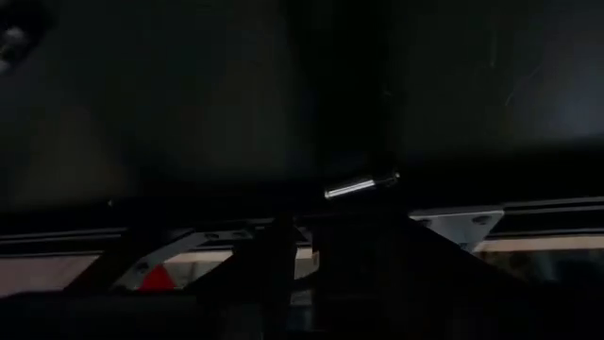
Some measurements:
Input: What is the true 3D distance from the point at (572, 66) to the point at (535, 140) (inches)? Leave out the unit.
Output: 1.7
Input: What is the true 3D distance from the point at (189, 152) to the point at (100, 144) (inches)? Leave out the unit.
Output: 1.7
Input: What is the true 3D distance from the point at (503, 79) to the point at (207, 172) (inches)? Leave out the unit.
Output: 5.7
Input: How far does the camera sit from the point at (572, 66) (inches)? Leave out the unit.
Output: 4.1
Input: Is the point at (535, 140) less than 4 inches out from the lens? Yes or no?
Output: No
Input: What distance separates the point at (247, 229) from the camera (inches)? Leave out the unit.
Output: 8.3
